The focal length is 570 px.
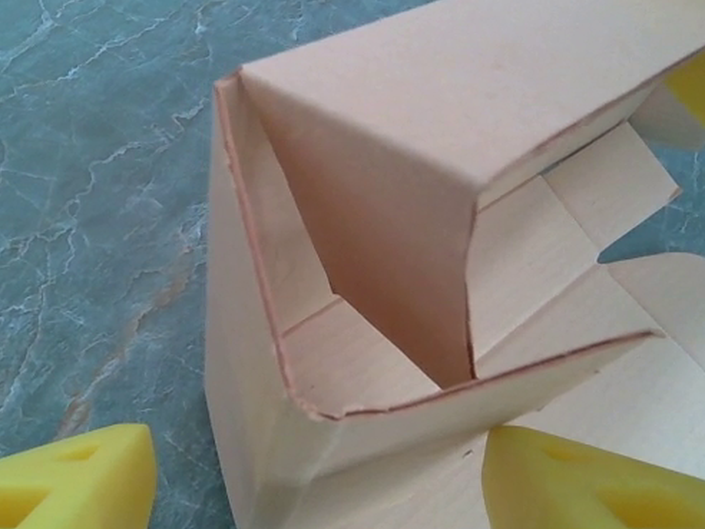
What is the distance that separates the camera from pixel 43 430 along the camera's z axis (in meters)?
0.136

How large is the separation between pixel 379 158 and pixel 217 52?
0.179 meters

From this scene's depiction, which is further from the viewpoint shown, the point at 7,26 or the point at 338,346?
the point at 7,26

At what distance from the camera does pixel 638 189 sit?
0.785 ft

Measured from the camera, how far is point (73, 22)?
19.8cm

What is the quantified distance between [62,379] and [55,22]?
13.4 cm

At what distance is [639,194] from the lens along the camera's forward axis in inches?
9.39

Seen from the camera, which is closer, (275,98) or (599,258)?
(275,98)

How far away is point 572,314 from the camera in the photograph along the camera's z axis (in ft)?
0.658

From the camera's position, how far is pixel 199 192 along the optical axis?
0.180 metres

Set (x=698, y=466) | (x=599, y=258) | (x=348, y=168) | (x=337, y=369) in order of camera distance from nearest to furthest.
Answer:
(x=348, y=168), (x=337, y=369), (x=698, y=466), (x=599, y=258)

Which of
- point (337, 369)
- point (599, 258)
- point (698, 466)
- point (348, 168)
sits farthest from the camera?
point (599, 258)

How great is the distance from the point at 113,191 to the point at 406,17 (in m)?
0.125

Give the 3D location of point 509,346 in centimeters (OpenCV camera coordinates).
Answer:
(5.1, 2.6, 18.8)

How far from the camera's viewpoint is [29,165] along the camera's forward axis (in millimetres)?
167

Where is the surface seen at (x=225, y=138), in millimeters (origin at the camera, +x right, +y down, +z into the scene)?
(-16, -16, 70)

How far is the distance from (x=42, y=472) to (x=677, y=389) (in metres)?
0.196

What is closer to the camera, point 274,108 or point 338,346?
point 274,108

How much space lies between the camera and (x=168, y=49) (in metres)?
0.204

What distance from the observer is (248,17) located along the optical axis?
8.84 inches

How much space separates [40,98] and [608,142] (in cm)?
22.2

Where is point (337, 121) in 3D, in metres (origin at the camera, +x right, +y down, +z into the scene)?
(-0.002, -0.015, 0.059)

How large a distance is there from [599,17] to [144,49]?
0.572 ft
